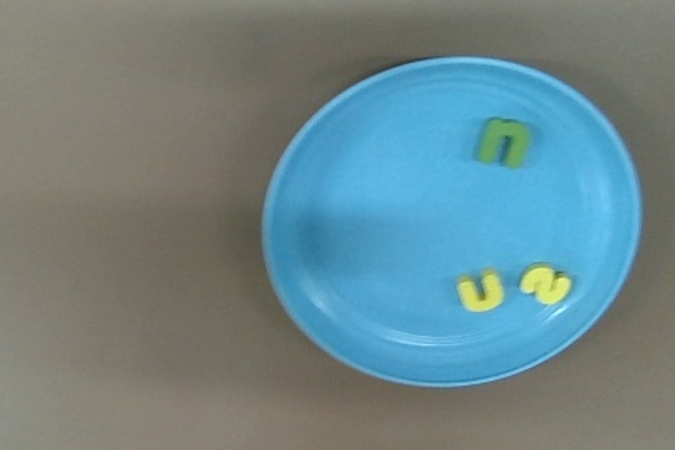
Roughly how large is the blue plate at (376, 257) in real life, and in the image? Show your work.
Real size ≈ 19.3 cm
Edges: (262, 222), (642, 222)
Size in the image = 642 − 262 = 380 px
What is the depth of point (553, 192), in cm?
32.8
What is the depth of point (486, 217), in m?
0.343
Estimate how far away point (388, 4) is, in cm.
30.5
